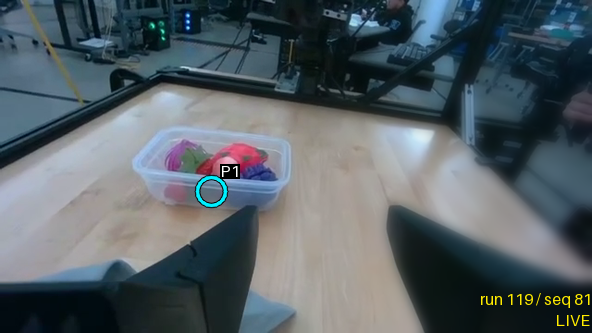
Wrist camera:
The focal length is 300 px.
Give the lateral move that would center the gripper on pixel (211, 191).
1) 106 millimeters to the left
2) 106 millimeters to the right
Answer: 1) 106 millimeters to the left
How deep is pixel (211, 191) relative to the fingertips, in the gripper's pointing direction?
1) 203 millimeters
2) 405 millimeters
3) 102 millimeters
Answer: 1) 203 millimeters
